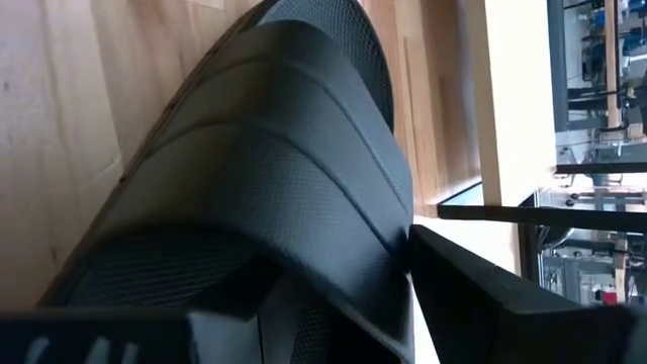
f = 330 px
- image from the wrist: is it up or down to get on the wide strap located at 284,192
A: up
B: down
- A: up
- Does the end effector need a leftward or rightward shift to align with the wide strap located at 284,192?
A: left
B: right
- A: left
